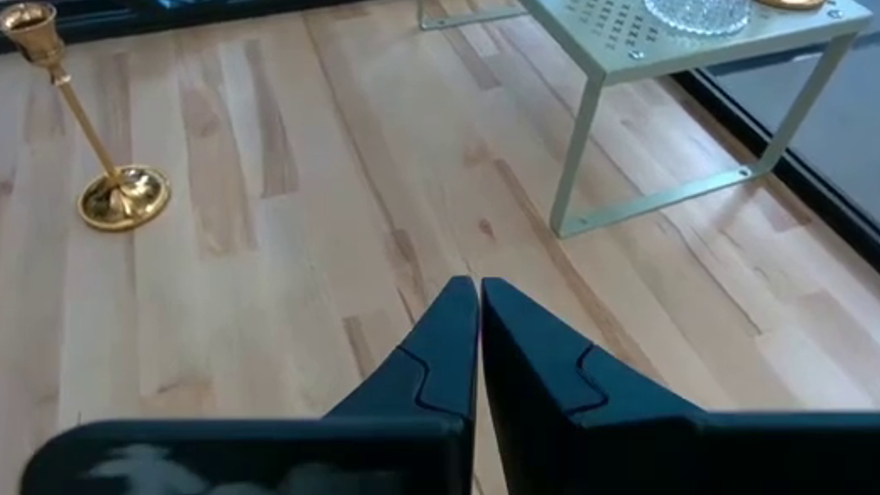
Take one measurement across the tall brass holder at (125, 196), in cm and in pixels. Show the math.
Physical span ≈ 16.5 cm
Edge pixels: (26, 3), (137, 225)
Apparent span = √((137 − 26)² + (225 − 3)²) = 248 px
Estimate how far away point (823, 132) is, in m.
1.862
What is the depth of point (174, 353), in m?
0.356
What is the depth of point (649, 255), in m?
0.430
